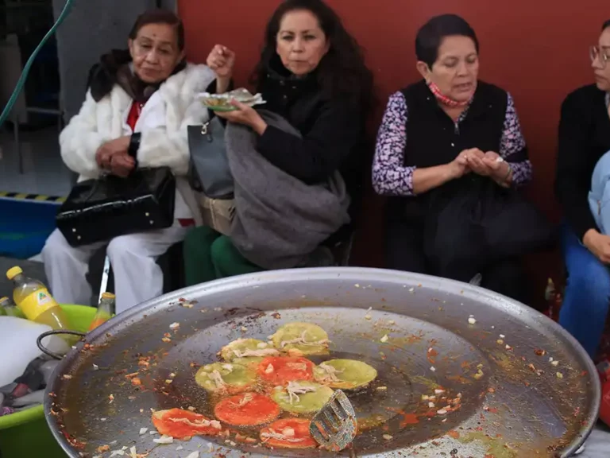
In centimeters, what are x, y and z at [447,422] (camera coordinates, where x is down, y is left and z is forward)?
(34, -25, 133)

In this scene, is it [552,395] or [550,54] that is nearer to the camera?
[552,395]

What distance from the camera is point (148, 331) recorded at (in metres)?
1.64

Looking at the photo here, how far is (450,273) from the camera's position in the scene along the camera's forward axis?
2.67 metres

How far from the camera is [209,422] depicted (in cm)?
136

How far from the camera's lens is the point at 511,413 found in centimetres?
133

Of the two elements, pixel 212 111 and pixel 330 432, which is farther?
pixel 212 111

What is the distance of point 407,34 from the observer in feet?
10.3

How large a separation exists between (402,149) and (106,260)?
1.26 metres

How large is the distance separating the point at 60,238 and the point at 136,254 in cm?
36

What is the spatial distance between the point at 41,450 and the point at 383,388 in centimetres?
86

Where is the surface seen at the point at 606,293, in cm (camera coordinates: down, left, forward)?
(22, -101, 253)

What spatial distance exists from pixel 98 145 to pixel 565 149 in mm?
1819

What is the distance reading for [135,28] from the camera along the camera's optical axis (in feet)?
10.4

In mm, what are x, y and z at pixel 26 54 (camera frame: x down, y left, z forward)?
(-1547, 2468, 6852)

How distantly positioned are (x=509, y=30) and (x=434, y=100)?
18.6 inches

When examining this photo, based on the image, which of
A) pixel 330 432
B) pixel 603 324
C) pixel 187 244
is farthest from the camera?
pixel 187 244

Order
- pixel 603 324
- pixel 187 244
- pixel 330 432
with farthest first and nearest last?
pixel 187 244 → pixel 603 324 → pixel 330 432

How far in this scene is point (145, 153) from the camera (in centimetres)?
301

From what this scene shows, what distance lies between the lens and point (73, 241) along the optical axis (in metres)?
3.06

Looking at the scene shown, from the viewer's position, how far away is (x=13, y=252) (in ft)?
14.9

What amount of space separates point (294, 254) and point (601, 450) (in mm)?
1280
